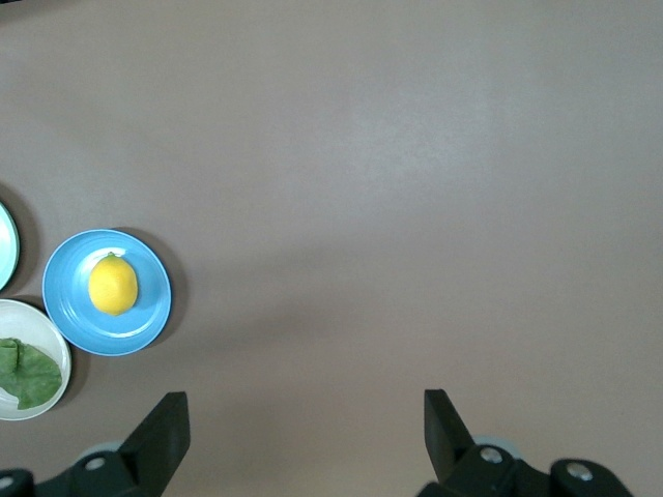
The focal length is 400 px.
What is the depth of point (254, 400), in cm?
65.4
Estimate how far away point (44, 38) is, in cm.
58.5
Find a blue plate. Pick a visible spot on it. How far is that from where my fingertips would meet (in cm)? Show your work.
Where the fingertips would meet: pixel (307, 396), depth ~ 16.4 cm
Blue plate: pixel (95, 331), depth ~ 63.7 cm
Forward = object depth - fingertip depth = 63.7 - 16.4 = 47.3 cm
Right of the fingertips ~ -37.1 cm
Down from the fingertips ~ 7.1 cm
Distance = sqrt(forward**2 + right**2 + down**2) = sqrt(47.3**2 + (-37.1)**2 + 7.1**2) = 60.5 cm
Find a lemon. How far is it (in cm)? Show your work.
Location: (114, 285)
Edges: (94, 305), (132, 267)
Apparent span = sqrt((132 - 94)**2 + (305 - 267)**2) = 54 px
Physical span ~ 7.4 cm
Depth = focal length * physical span / apparent span = 400 * 7.4 / 54 = 54.8 cm
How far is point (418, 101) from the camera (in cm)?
58.0
